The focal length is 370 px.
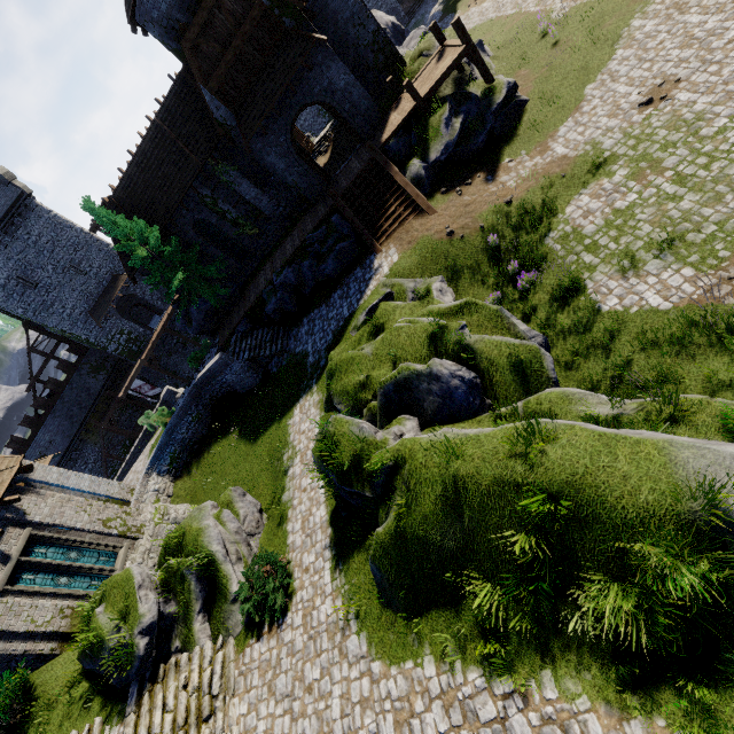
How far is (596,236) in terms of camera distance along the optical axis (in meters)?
12.0

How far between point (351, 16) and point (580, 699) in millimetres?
27692

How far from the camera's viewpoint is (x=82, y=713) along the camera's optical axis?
11.5m

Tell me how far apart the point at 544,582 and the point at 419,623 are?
9.77 ft

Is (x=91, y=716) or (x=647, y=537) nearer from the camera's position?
(x=647, y=537)

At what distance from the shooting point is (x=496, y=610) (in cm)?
668

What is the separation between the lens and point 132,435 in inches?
1449

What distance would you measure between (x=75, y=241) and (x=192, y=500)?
30.4m

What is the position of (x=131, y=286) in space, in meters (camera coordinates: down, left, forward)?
(-8.38, 24.42, 38.03)

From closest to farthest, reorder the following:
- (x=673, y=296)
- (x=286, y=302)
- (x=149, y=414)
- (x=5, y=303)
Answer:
(x=673, y=296) → (x=286, y=302) → (x=149, y=414) → (x=5, y=303)

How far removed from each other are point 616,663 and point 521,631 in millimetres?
1363

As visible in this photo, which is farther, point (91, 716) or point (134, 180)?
point (134, 180)

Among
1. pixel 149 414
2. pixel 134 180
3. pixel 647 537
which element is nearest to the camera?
pixel 647 537

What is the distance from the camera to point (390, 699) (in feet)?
24.2

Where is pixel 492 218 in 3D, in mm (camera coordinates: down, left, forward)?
(-6184, -5229, 15281)

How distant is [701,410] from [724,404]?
38 centimetres

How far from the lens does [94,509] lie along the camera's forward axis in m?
16.9

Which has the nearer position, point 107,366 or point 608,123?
point 608,123

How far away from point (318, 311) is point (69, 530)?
49.2 ft

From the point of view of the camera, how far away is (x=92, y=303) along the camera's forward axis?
36.0 meters

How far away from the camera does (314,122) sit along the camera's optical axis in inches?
2052

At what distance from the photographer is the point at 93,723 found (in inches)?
439

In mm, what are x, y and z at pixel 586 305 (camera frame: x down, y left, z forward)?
(-1829, -6545, 10938)
